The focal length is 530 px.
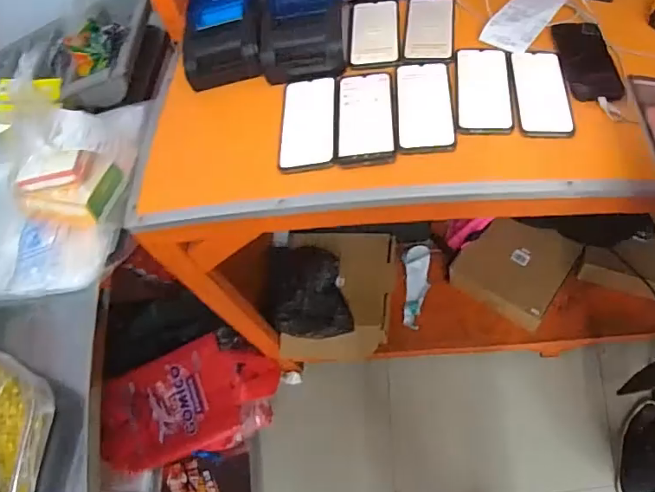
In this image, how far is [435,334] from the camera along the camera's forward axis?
129.9cm

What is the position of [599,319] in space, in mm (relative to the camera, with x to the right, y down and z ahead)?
(720, 186, 1274)

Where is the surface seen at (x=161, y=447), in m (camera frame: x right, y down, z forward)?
(-0.435, 0.473, 1.217)

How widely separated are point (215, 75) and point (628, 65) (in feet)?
2.080

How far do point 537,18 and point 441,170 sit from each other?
1.093ft

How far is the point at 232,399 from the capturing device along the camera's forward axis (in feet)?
4.077

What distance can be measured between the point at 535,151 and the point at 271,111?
0.378 m

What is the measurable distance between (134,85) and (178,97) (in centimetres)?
16.1

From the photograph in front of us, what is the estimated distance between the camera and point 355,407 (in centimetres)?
134.0

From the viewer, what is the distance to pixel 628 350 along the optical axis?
1336 millimetres

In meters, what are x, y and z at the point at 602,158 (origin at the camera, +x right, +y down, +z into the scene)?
(0.364, -0.129, 0.648)

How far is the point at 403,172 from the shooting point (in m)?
0.691

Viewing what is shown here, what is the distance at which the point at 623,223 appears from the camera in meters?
1.137

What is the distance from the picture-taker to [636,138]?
650 millimetres

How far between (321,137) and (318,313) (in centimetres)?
58.7

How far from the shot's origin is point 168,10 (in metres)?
0.818

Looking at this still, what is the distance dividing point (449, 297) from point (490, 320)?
11.9 centimetres

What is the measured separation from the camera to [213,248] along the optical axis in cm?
81.8
